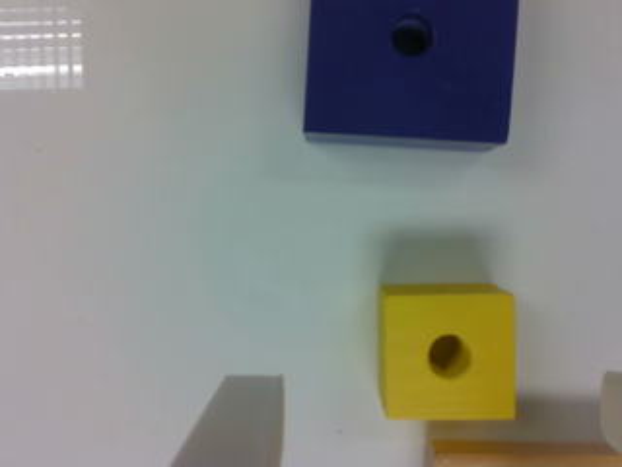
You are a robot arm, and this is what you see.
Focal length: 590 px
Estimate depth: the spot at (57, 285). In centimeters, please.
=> It's 26.5 cm away.
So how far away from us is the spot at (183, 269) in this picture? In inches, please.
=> 10.4 in or so.
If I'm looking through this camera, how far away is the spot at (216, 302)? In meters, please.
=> Close to 0.265 m.
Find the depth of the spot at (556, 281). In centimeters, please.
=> Its depth is about 26.3 cm.
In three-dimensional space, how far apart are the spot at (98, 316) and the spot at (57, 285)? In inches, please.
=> They're about 0.9 in apart.
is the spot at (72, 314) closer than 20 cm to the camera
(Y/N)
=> N
